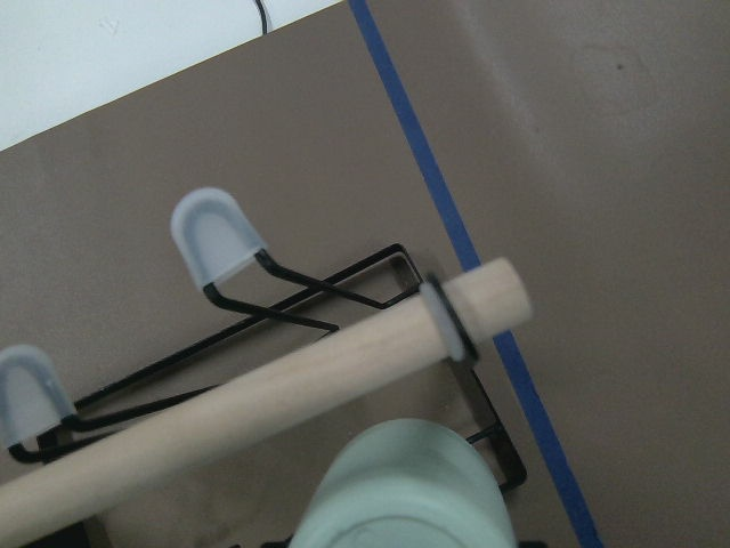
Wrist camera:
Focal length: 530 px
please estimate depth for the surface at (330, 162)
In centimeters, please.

The depth is 31.6 centimeters.

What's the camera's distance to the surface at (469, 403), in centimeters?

It's 27.0 centimeters away.

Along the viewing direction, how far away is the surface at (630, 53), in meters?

Its depth is about 0.300 meters.

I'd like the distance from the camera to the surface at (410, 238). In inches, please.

Around 11.7 inches.

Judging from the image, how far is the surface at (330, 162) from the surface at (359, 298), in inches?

The distance is about 3.4 inches.

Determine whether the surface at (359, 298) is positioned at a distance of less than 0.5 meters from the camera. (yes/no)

yes

